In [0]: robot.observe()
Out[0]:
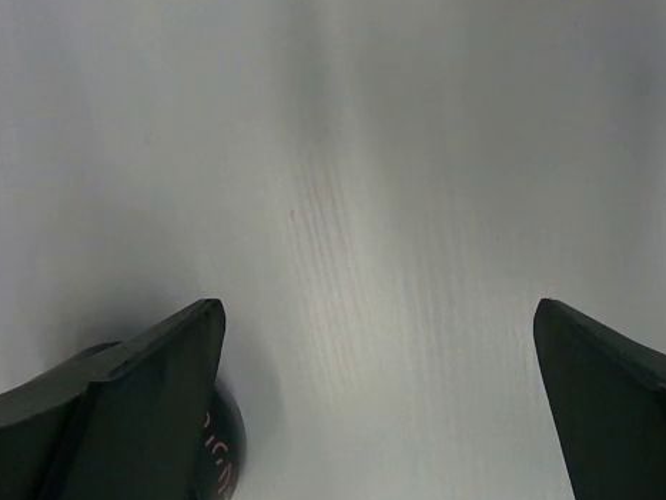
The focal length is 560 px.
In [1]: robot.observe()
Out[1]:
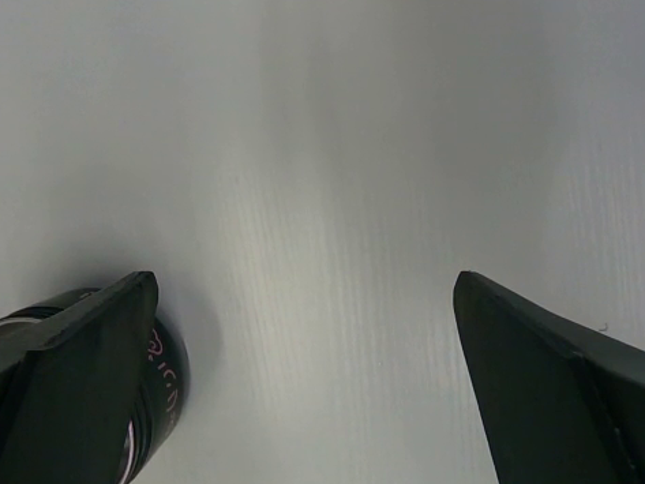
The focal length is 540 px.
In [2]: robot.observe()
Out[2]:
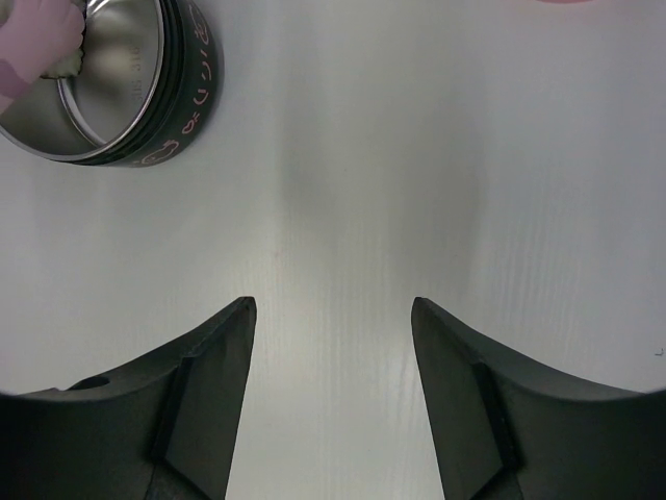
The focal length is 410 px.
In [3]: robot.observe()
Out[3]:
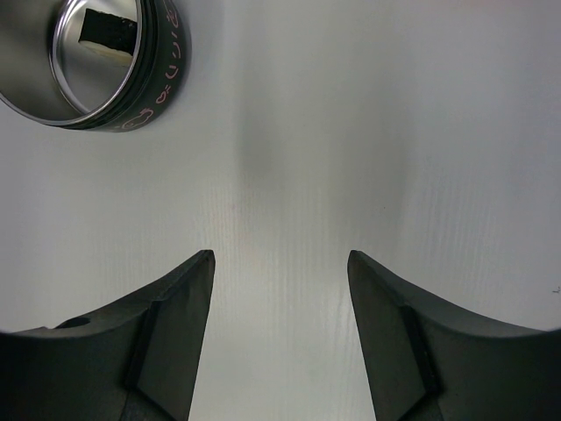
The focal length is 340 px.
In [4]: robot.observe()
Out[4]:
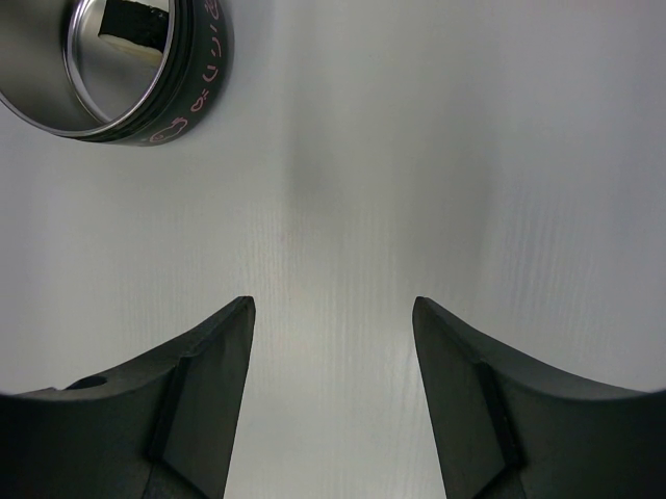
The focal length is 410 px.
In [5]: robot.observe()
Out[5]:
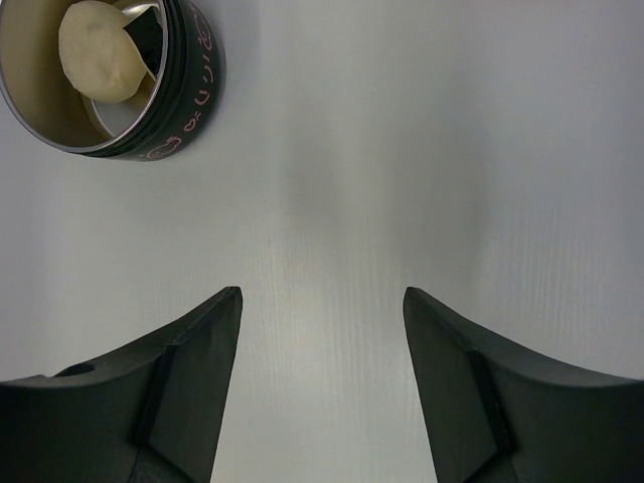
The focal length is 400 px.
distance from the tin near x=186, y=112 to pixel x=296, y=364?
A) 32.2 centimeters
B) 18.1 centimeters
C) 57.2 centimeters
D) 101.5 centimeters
B
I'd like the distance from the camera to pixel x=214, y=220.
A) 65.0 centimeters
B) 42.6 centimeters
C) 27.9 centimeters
C
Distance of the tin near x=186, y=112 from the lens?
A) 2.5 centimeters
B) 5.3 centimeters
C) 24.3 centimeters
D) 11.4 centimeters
C
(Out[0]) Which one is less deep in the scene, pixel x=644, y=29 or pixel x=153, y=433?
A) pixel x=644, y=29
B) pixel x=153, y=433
B
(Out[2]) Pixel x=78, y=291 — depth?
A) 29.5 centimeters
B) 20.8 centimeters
A
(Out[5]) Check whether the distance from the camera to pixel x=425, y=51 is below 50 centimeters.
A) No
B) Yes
B
